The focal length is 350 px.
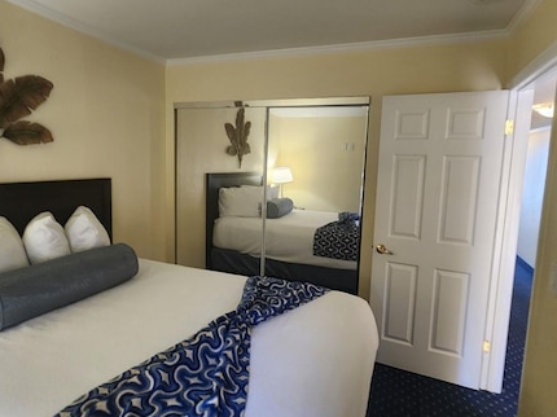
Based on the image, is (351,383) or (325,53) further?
(325,53)

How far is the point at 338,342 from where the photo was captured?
1.54 metres

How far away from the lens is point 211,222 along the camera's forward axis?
3283mm

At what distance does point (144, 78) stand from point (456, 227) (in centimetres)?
272

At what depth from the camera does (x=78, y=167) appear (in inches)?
96.4

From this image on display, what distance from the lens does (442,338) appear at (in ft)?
8.44

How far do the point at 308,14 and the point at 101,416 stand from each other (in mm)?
2252

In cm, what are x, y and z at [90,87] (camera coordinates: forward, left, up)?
(248, 135, 87)

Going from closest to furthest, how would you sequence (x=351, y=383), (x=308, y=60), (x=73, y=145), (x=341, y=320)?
(x=351, y=383) < (x=341, y=320) < (x=73, y=145) < (x=308, y=60)

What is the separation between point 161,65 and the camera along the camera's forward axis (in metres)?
3.19

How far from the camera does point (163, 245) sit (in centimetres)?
344

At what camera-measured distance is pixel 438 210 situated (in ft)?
8.17

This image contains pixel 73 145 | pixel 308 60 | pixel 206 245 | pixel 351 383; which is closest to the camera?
pixel 351 383

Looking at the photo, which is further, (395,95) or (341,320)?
(395,95)

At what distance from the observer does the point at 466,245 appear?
244cm

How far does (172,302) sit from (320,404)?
993 millimetres

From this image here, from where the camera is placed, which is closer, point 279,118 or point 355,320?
point 355,320

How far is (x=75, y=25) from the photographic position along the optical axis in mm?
2333

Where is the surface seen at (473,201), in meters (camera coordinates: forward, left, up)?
(2.40, -1.30, 0.05)

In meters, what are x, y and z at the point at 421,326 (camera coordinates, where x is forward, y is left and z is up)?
(2.62, -1.04, -0.86)

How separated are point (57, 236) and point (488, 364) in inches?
113

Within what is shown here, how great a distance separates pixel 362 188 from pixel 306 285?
41.3 inches

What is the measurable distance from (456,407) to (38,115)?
320cm
